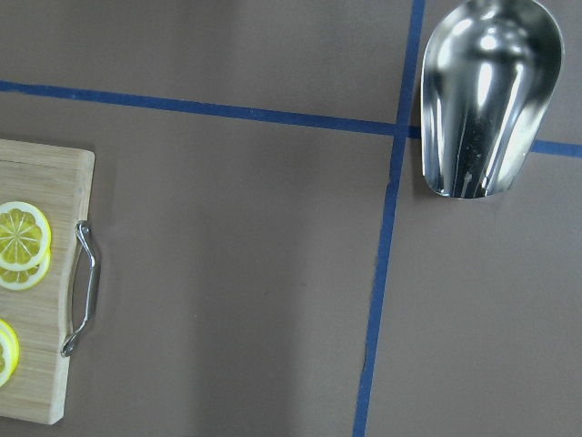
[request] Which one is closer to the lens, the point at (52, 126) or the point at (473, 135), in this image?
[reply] That would be the point at (473, 135).
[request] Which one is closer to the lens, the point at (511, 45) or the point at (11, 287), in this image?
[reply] That would be the point at (511, 45).
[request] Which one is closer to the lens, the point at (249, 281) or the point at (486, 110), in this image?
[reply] That would be the point at (486, 110).
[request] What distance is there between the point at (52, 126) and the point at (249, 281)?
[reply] The distance is about 22.5 centimetres.
